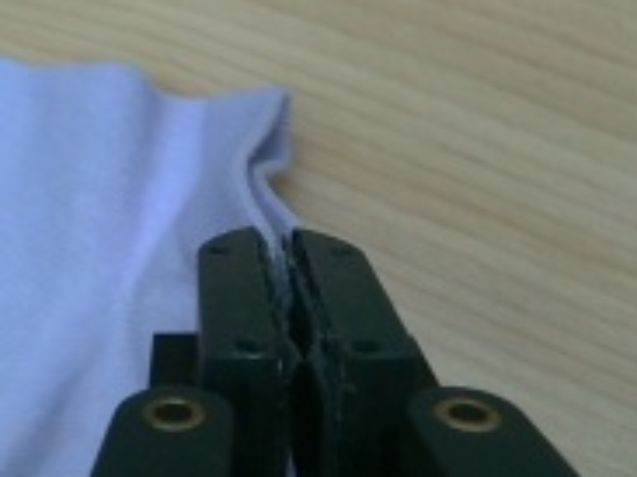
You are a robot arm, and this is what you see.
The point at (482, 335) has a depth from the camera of 14.1 centimeters.
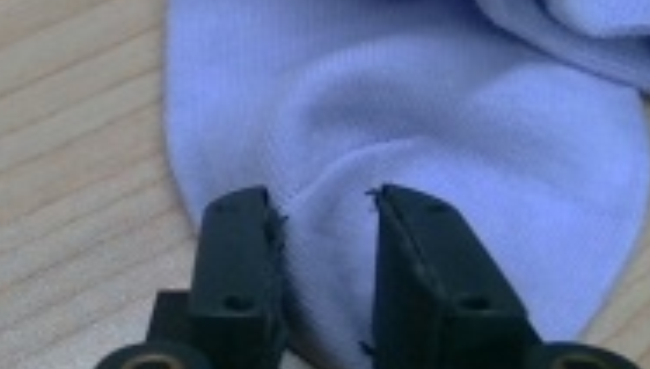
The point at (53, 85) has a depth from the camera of 12.6 centimeters.
